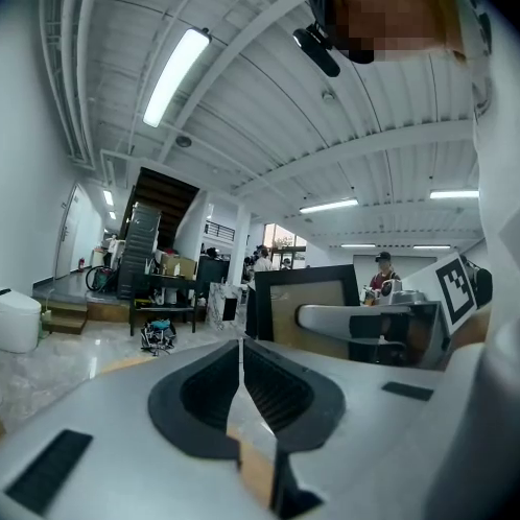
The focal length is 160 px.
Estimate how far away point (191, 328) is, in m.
2.443
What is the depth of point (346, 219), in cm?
372.2
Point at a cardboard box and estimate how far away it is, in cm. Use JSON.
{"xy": [168, 262], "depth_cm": 246.4}
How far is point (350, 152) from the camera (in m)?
1.472
